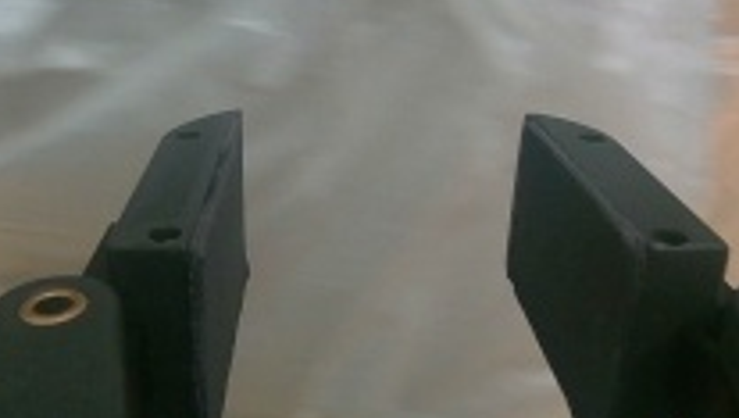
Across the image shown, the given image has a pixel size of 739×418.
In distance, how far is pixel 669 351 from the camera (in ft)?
0.26

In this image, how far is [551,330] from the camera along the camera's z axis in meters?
0.10

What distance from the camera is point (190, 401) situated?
3.03 inches

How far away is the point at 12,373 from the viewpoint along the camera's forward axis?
0.06m

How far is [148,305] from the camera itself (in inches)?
2.90

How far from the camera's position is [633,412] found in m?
0.08

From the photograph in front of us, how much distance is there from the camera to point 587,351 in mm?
87

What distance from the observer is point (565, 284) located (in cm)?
9.3

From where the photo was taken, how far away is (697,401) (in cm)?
8.0
